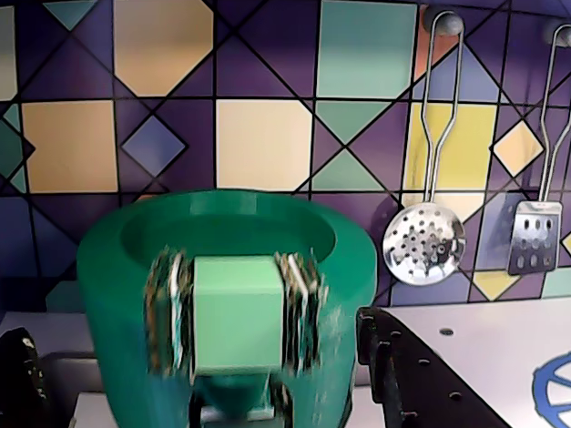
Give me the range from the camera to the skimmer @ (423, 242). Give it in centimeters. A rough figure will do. 36 cm.
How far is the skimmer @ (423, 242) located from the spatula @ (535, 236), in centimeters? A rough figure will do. 8 cm.
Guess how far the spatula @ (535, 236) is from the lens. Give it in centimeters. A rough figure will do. 37 cm.
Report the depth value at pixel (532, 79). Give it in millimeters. 340 mm.
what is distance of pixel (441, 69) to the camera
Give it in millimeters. 329 mm.
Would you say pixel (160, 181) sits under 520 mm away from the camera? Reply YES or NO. YES.
